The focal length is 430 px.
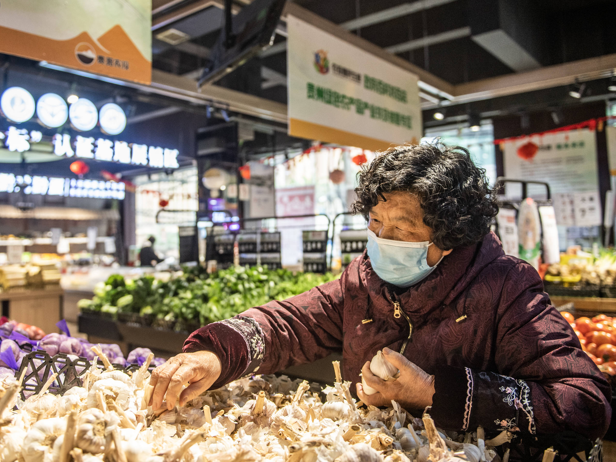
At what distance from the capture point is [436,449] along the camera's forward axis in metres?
0.86

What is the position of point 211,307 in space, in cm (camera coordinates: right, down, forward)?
(-68, 54, 301)

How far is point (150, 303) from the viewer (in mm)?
3519

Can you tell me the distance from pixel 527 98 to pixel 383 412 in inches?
325

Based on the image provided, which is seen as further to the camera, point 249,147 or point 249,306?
point 249,147

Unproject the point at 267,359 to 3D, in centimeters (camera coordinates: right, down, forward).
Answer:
(-14, 43, 145)

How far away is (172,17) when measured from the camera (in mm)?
3339

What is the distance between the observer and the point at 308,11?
341cm

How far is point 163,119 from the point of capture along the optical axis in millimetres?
10269

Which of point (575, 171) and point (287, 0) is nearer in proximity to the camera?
point (287, 0)

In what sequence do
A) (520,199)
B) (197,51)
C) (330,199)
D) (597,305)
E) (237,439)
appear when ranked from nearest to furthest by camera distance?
1. (237,439)
2. (597,305)
3. (197,51)
4. (520,199)
5. (330,199)

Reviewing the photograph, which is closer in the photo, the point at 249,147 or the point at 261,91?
the point at 261,91

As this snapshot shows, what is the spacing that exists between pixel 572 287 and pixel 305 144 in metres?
6.34

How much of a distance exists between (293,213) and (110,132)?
489 centimetres

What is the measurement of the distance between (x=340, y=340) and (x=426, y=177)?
731 mm

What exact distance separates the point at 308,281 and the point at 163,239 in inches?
449

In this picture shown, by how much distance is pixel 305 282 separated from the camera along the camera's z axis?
3.36 m

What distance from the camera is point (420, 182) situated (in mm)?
1277

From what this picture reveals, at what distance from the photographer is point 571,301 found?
4.17 meters

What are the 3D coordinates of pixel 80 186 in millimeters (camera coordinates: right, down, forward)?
(-5590, -1094, 10270)

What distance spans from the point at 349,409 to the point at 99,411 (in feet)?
1.89

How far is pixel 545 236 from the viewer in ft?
12.9

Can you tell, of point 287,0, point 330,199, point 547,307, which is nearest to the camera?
point 547,307
